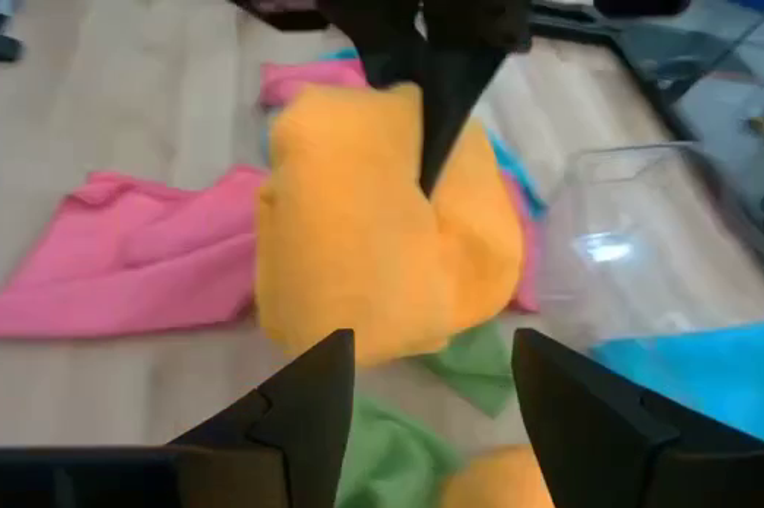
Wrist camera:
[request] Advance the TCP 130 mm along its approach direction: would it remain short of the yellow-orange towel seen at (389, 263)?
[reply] nope
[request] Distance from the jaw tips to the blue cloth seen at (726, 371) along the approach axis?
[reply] ~203 mm
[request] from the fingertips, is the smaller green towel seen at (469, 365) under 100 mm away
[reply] nope
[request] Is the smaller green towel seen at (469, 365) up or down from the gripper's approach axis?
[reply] down
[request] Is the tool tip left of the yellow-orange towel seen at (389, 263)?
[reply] nope
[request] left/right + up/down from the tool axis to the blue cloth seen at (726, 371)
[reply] right: 234 mm / down: 140 mm
